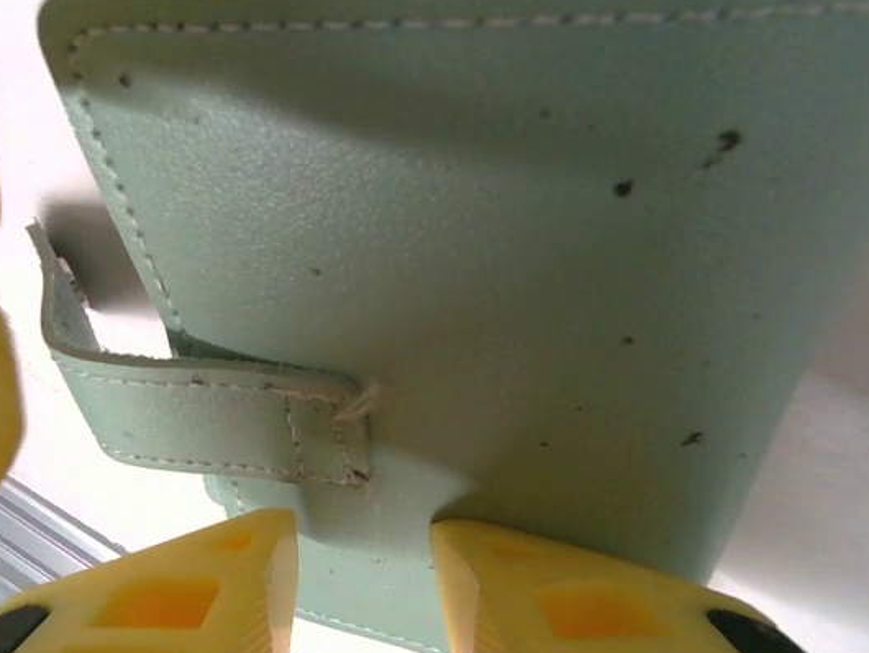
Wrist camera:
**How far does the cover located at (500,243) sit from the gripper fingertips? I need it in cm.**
5.4

